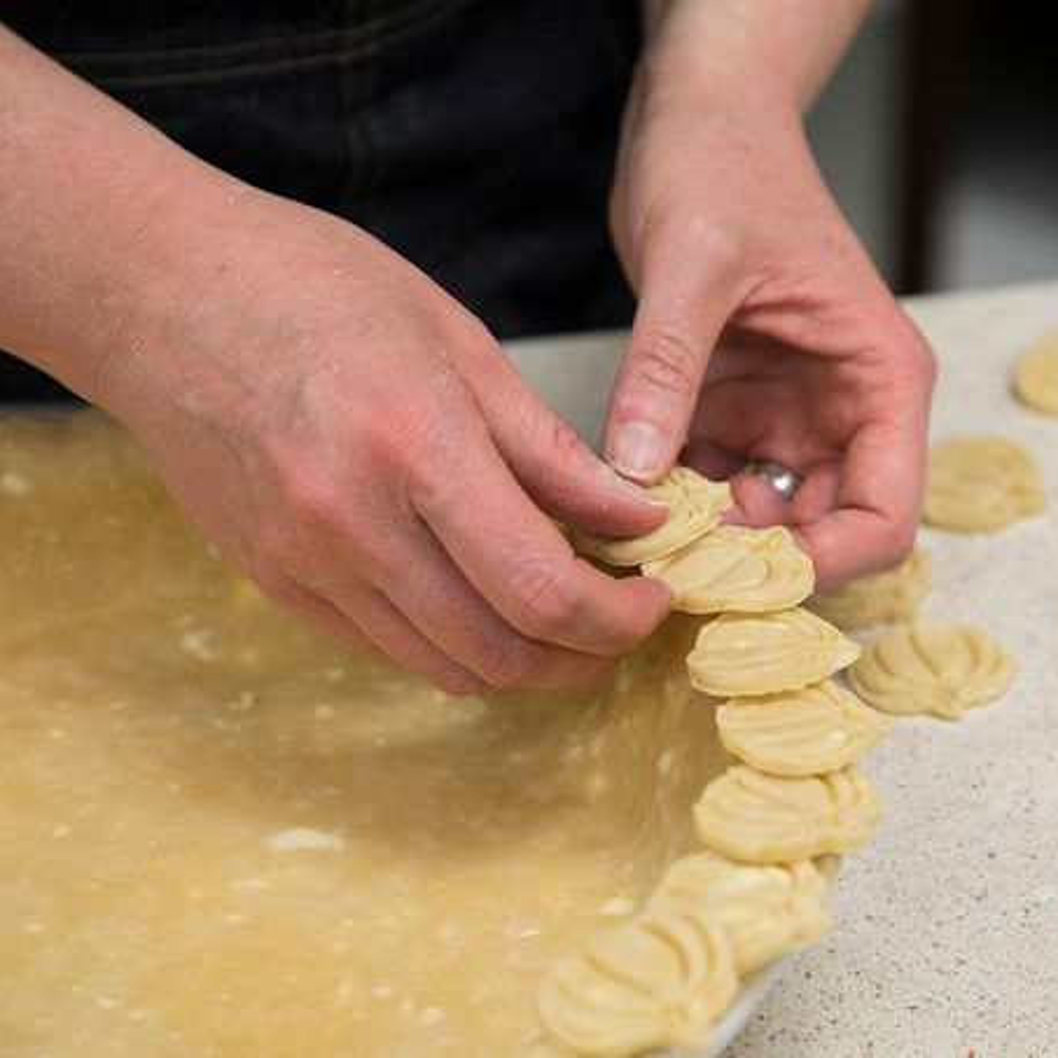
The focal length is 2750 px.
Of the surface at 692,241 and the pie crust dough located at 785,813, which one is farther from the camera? Comparing the surface at 692,241 and the pie crust dough located at 785,813, the more distant object is the surface at 692,241.
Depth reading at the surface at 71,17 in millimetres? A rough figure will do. The depth of the surface at 71,17 is 857 millimetres.
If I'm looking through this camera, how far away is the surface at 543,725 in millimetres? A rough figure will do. The surface at 543,725 has a depth from the camera of 798 millimetres.
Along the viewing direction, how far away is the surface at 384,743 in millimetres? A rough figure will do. The z-distance from the camera to the surface at 384,743 is 799 millimetres.
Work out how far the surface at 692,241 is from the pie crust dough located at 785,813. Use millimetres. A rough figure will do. The distance from the surface at 692,241 to the pie crust dough located at 785,813 is 212 millimetres.
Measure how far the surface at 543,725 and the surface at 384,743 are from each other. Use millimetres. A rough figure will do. The distance of the surface at 543,725 from the surface at 384,743 is about 47 millimetres.
